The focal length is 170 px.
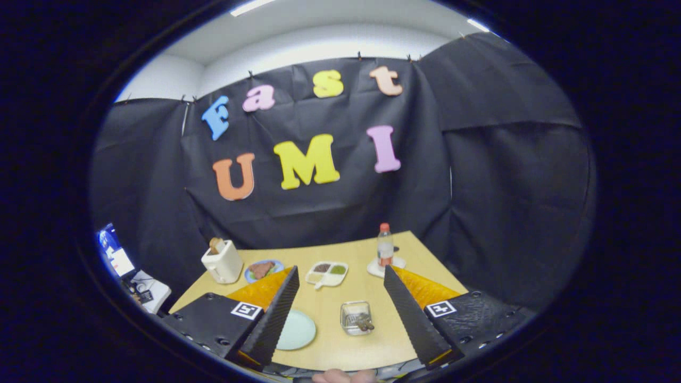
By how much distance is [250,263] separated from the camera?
727mm

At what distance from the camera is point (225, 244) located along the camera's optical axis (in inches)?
26.12

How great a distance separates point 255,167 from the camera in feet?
3.038

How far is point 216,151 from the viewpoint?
86.4 cm

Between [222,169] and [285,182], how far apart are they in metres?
0.465

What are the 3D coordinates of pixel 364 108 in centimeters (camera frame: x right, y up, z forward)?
(11.4, 58.4, 88.7)

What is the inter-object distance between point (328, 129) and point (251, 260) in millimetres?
944

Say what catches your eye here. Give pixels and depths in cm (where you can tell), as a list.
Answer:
- pale green plate [298,329]
- white divided dish [328,273]: 63.3 cm
- red cap [384,227]: 57.0 cm
- pale wooden worktop [367,298]: 47.4 cm
- white toaster [223,261]: 52.9 cm
- wire cutlery holder [355,317]

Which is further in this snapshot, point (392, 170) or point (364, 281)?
point (392, 170)

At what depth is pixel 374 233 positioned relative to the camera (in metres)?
1.092

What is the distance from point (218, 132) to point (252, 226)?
2.538 feet

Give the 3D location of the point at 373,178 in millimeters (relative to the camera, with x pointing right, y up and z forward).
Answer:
(166, 108, 991)

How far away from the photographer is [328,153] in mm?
955

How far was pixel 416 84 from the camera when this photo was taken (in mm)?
816

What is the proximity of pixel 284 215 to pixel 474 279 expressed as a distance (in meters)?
1.359

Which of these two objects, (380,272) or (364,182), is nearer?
(380,272)

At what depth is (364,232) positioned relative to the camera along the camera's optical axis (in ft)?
3.546

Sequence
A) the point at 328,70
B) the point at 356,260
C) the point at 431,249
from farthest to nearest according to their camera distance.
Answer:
the point at 431,249 > the point at 328,70 > the point at 356,260
